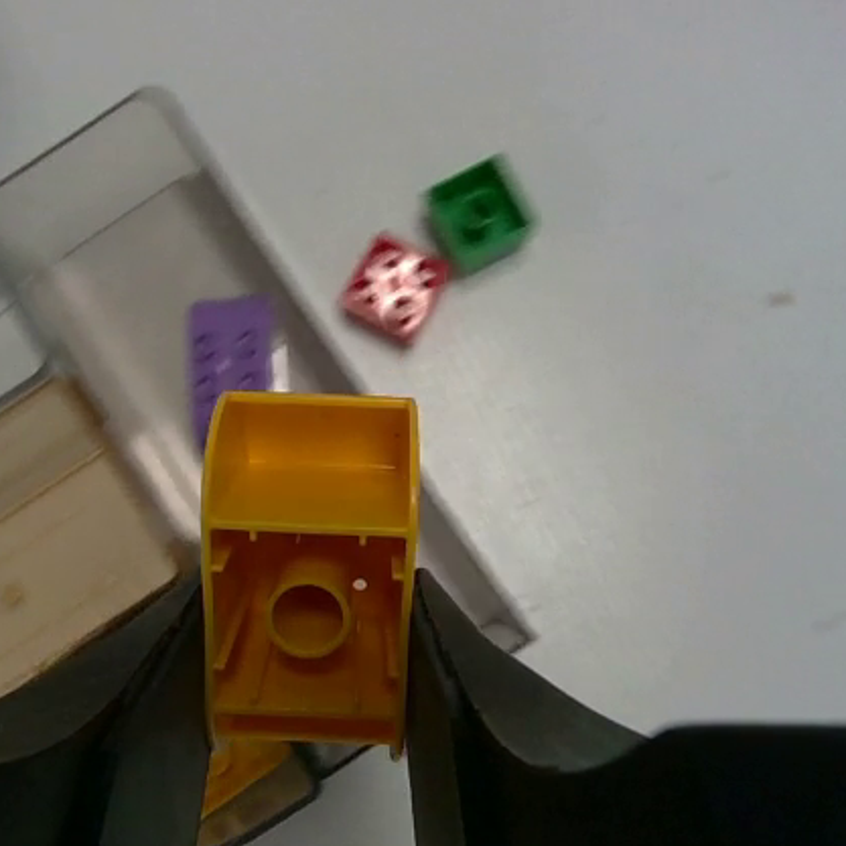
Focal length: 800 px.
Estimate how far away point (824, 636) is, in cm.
30.3
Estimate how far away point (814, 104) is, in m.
0.316
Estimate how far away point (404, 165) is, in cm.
32.4
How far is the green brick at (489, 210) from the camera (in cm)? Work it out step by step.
Physical span ~ 3.5 cm
Edges: (436, 237), (520, 195)
Span in pixels = sqrt((520 - 436)**2 + (237 - 195)**2) = 94 px
Distance = focal length * physical span / span in pixels = 800 * 3.5 / 94 = 29.8 cm
